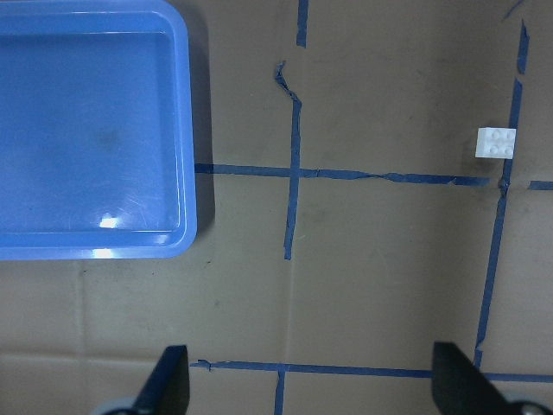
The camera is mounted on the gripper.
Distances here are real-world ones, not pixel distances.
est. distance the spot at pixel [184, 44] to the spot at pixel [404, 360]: 438 mm
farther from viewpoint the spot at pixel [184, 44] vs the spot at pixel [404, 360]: the spot at pixel [404, 360]
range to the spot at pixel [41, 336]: 485 mm
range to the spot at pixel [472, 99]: 435 mm
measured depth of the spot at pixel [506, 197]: 453 mm
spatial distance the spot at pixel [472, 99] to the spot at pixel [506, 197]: 118 mm
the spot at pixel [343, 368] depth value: 491 mm
